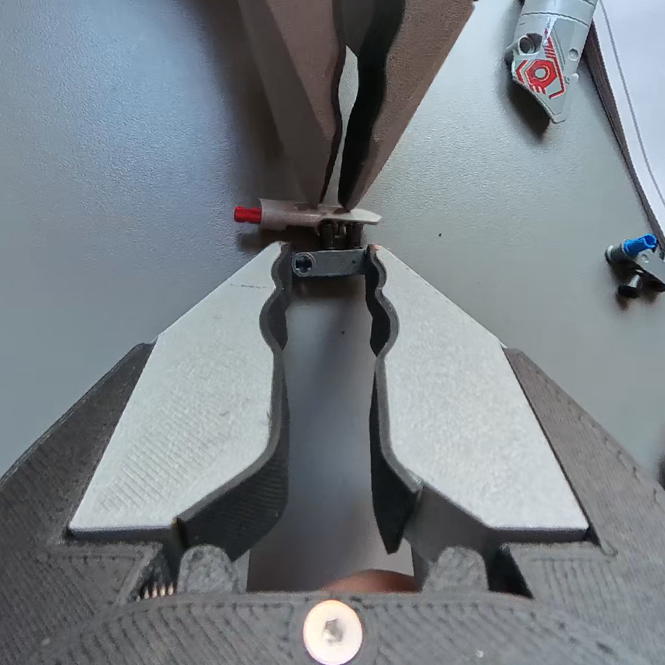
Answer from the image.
Query: Who's farther from the camera here, the dark grey connector near (328, 262) or point (488, 72)?
A) point (488, 72) B) the dark grey connector near (328, 262)
Result: A) point (488, 72)
Query: Quick one: depth of point (420, 194)?
A) 88 millimeters B) 166 millimeters
Result: B) 166 millimeters
Query: Where along the depth axis is point (326, 65), counting from the camera?
A) 70 millimeters B) 197 millimeters C) 117 millimeters
Result: C) 117 millimeters
Query: Is point (360, 478) more remote from the camera than point (618, 312)?
A) No B) Yes
Result: A) No
Query: Please report the distance between the lens and point (314, 145).
A) 211 millimeters B) 341 millimeters C) 130 millimeters D) 80 millimeters
Result: C) 130 millimeters
Query: Find the distance between point (413, 150) and the camera.
A) 113 millimeters B) 168 millimeters
Result: B) 168 millimeters
Query: What distance separates point (413, 150) from the dark grey connector near (328, 262)?
A) 34 millimeters B) 56 millimeters C) 13 millimeters D) 21 millimeters
Result: B) 56 millimeters
